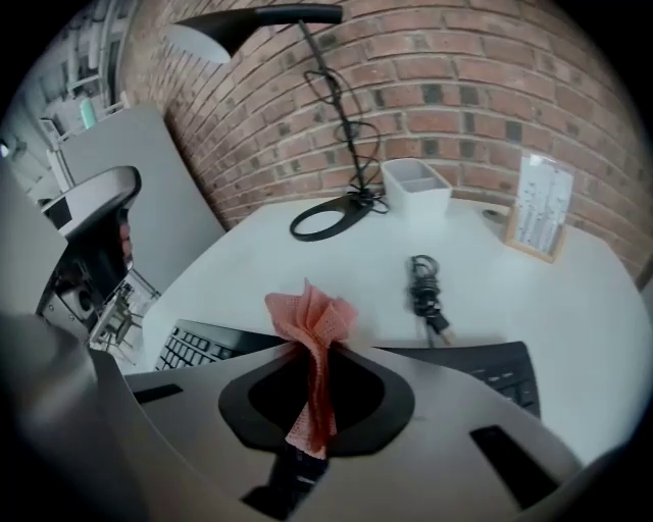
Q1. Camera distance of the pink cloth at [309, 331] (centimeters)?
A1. 10.2 cm

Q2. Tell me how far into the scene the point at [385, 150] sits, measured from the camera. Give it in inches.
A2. 11.8 in

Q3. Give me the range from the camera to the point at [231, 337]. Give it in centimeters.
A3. 15.1 cm

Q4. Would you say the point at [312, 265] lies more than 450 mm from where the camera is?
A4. nope

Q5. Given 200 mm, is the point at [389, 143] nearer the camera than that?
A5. nope

